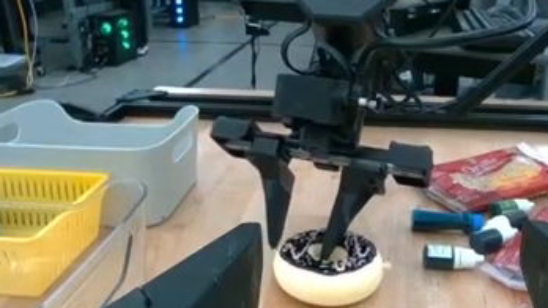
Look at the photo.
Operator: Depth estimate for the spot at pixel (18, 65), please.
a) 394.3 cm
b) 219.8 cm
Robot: a) 394.3 cm
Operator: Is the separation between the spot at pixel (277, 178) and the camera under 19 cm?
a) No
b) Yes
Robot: a) No
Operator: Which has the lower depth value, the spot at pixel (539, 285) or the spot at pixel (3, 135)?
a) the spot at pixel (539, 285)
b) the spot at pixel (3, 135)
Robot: a) the spot at pixel (539, 285)
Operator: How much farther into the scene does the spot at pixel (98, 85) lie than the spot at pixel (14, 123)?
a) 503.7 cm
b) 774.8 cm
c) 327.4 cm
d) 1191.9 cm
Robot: c) 327.4 cm
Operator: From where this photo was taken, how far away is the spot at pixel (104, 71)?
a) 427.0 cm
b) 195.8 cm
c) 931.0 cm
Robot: a) 427.0 cm
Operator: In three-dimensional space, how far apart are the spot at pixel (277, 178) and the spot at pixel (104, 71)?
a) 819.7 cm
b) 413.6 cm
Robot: b) 413.6 cm
